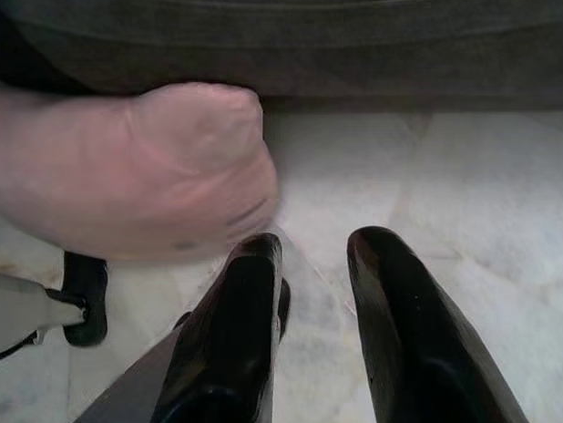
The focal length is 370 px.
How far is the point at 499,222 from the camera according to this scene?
62.7 cm

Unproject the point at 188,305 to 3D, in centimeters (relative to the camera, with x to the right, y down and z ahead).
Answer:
(-16.4, 16.6, 64.5)

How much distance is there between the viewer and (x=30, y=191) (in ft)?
1.34

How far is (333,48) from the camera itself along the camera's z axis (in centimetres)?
30.6

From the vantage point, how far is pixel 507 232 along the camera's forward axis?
0.62 m

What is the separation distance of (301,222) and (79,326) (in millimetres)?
408

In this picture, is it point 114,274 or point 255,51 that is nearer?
point 255,51

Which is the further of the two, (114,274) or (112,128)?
(114,274)

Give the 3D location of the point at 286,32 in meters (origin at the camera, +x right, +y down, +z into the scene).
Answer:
(0.004, -0.142, 0.289)

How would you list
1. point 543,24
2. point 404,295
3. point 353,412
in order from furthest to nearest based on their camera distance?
1. point 353,412
2. point 543,24
3. point 404,295

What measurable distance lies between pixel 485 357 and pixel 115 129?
1.288 feet

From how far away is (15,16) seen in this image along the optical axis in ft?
0.91

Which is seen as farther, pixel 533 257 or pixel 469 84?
pixel 533 257

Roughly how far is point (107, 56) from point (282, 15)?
15.2 centimetres

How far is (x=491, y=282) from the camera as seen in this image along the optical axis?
621 millimetres

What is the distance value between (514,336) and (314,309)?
339 mm

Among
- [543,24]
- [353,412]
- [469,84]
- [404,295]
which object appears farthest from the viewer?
[353,412]

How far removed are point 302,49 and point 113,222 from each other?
297mm

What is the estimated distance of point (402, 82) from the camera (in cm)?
36.2

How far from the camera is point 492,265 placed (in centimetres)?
62.3

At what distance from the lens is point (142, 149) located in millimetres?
379

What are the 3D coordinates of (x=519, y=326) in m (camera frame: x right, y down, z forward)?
(0.403, 0.195, 0.614)
